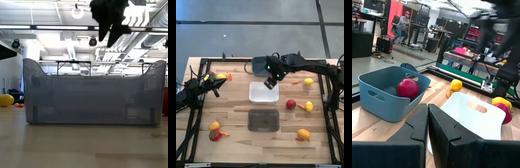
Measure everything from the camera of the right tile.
Is the red strawberry at 407,88 positioned to the left or right of the gripper in this frame?
Answer:
Pretty sure it's left.
How far forward is the red strawberry at 407,88, measured from the fingertips along where the gripper points? Report lengths in millimeters.
Answer:
308 millimeters in the pointing direction.
